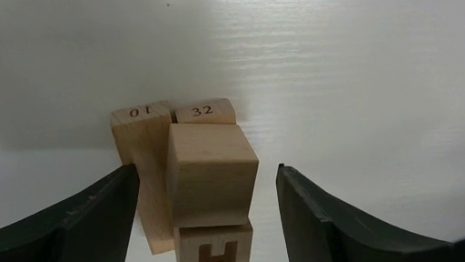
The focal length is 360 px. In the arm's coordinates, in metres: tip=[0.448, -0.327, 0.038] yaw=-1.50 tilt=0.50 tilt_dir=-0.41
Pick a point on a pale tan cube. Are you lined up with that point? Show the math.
Pale tan cube: pixel (212, 161)
Spot straight below the gripper: (205, 172)
Offset right in the image: about -0.002 m
Offset up in the image: about 0.018 m
Image right, in the arm's axes = (cos(yaw), sin(yaw)) = (cos(-1.50), sin(-1.50)) = (0.071, -0.997)
Image up, in the arm's axes = (-sin(yaw), cos(yaw)) = (0.997, 0.071)
Move = offset right * image right + offset up * image up = -0.002 * (0.071, -0.997) + 0.018 * (0.997, 0.071) = (0.018, 0.003) m
Target = tip + move = (0.448, -0.327) + (0.018, 0.003) = (0.466, -0.324) m
Length of the move = sqrt(0.018^2 + 0.003^2) = 0.018 m
Lined up (within 0.02 m)? 0.018 < 0.02, so yes
